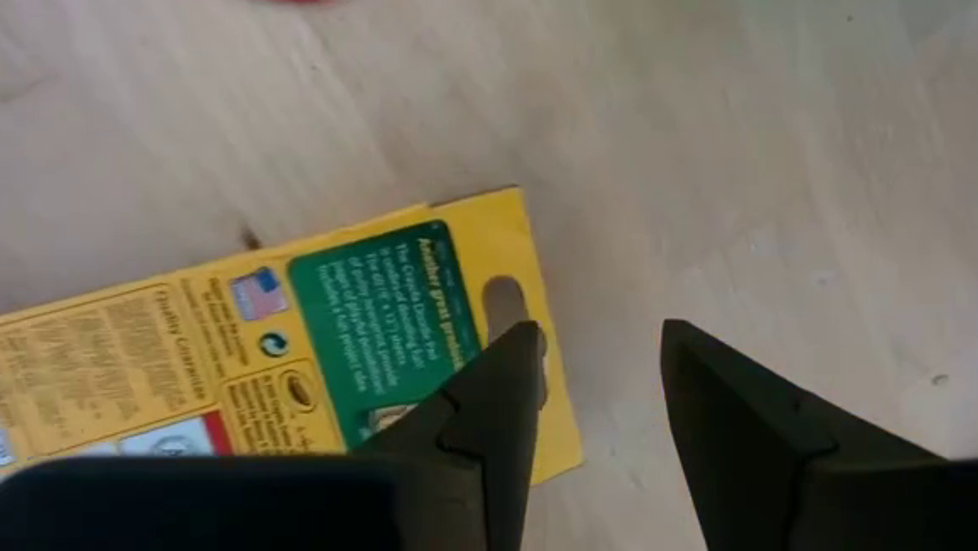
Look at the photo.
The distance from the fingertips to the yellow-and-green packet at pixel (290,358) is 0.07 m.
